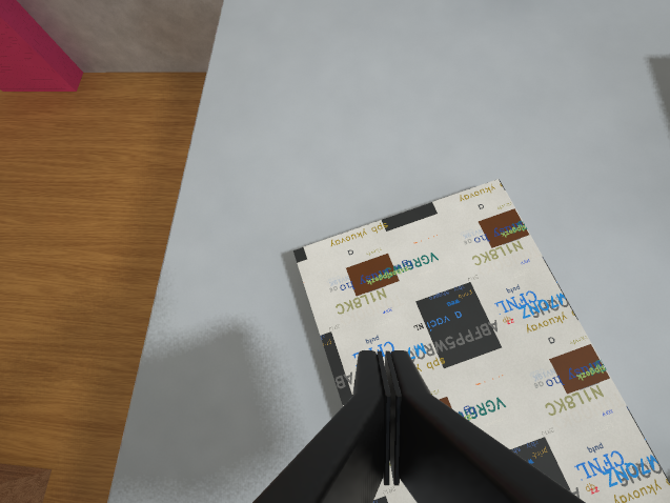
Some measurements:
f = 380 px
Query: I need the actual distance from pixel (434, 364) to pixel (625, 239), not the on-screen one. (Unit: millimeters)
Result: about 133 mm
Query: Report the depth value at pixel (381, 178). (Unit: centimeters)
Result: about 23.8 cm
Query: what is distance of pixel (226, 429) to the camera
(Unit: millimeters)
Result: about 198 mm
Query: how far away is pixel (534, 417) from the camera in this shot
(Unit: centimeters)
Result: about 17.4 cm
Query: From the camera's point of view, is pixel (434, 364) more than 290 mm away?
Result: no
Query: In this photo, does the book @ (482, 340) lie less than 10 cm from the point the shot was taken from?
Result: no
